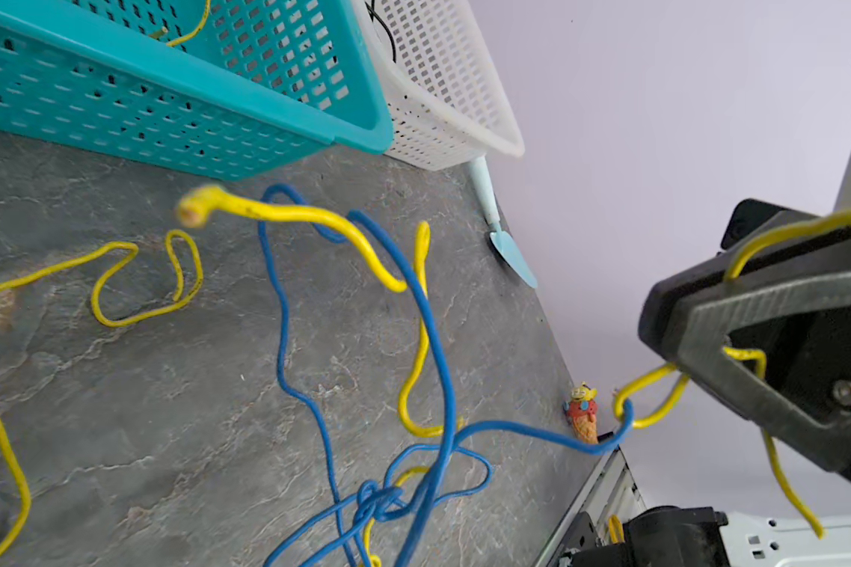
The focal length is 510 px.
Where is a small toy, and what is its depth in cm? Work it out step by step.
Location: (579, 409)
Edge pixels: (581, 384), (581, 440)
Apparent span = 440 - 384 = 56 px
Real span ≈ 6.6 cm
Distance = focal length · real span / apparent span = 510 · 6.6 / 56 = 60.1 cm
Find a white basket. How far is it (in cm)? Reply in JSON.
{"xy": [455, 123], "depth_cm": 41.0}
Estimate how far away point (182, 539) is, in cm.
22.7
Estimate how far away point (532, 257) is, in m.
0.79
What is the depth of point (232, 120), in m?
0.25
